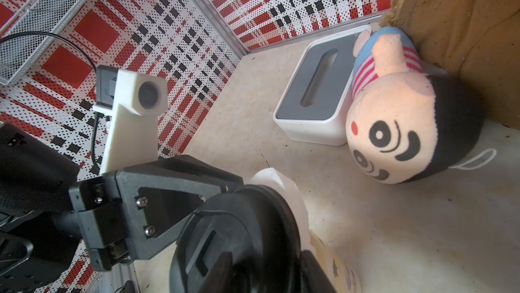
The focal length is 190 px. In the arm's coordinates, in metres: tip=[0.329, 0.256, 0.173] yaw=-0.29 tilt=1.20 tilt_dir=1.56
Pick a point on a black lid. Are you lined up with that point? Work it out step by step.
Black lid: pixel (220, 225)
Spot straight below the gripper: (265, 268)
Gap right in the image ≈ -0.017 m
Gap up in the image ≈ 0.018 m
Image right, in the arm's axes = (cos(yaw), sin(yaw)) = (cos(-0.29), sin(-0.29)) = (0.958, -0.286)
Image up, in the arm's axes = (-sin(yaw), cos(yaw)) = (0.286, 0.958)
Move = gap right × image right + gap up × image up = -0.017 × (0.958, -0.286) + 0.018 × (0.286, 0.958) = (-0.011, 0.022) m
Goal = tip + move = (0.329, 0.256) + (-0.011, 0.022) = (0.318, 0.278) m
Length of the move = √((-0.011)² + 0.022²) = 0.025 m
Lined up (within 0.02 m)? 0.025 ≥ 0.02, so no
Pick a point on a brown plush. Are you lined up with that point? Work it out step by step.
Brown plush: pixel (469, 34)
Spot straight below the gripper: (265, 268)
Gap right in the image ≈ 0.165 m
Gap up in the image ≈ 0.170 m
Image right, in the arm's axes = (cos(yaw), sin(yaw)) = (cos(-0.29), sin(-0.29)) = (0.958, -0.286)
Image up, in the arm's axes = (-sin(yaw), cos(yaw)) = (0.286, 0.958)
Move = gap right × image right + gap up × image up = 0.165 × (0.958, -0.286) + 0.170 × (0.286, 0.958) = (0.207, 0.116) m
Goal = tip + move = (0.329, 0.256) + (0.207, 0.116) = (0.536, 0.372) m
Length of the move = √(0.207² + 0.116²) = 0.237 m
Lined up (within 0.02 m)? 0.237 ≥ 0.02, so no
